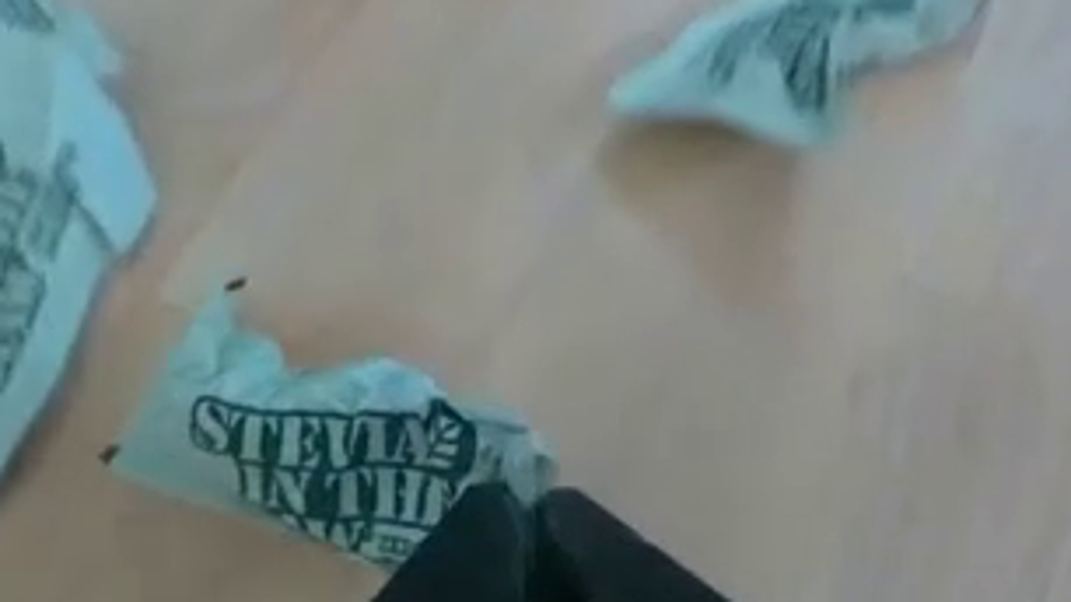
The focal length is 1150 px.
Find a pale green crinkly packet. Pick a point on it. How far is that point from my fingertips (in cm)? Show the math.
Where the fingertips would meet: pixel (555, 548), depth ≈ 10.9 cm
Pale green crinkly packet: pixel (344, 449), depth ≈ 12.9 cm
Ahead = object depth - fingertip depth = 12.9 - 10.9 = 2.0 cm
Right of the fingertips ≈ -2.2 cm
Down from the fingertips ≈ -0.8 cm
Total distance = √(ahead² + right² + down²) = √(2.0² + (-2.2)² + (-0.8)²) = 3.1 cm
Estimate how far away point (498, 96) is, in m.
0.165
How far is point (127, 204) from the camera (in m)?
0.147
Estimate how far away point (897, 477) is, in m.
0.138
